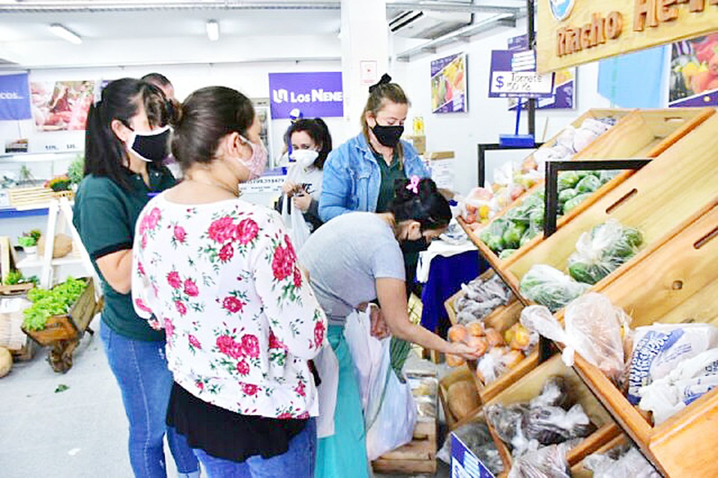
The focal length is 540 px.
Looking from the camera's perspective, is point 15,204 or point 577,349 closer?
point 577,349

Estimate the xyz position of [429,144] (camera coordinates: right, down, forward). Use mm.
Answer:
(1314, -1772, 10188)

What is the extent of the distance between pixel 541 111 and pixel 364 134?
3.97 meters

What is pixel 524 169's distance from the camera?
2.43 m

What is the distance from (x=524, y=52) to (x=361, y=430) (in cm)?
200

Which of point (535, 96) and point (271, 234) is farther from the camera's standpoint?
point (535, 96)

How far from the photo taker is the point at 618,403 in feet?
2.93

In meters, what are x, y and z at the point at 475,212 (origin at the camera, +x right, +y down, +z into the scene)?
(0.54, -0.12, 2.52)

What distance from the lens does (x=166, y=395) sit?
184 centimetres

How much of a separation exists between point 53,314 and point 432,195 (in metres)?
3.26

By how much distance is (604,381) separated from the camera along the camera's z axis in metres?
0.97

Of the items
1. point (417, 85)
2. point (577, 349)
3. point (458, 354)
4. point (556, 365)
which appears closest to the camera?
point (577, 349)

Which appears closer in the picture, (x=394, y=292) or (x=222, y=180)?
(x=222, y=180)

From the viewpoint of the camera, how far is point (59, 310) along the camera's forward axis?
154 inches

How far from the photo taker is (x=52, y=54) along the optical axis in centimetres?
1062

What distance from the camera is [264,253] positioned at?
113 cm

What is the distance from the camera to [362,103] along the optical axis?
230 inches

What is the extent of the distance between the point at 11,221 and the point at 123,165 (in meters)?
7.68

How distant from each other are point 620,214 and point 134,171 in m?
1.49

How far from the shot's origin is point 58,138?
1108cm

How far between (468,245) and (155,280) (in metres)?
2.72

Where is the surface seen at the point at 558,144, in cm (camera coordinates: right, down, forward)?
(85, -40, 231)

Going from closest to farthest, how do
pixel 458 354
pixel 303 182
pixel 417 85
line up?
pixel 458 354 < pixel 303 182 < pixel 417 85
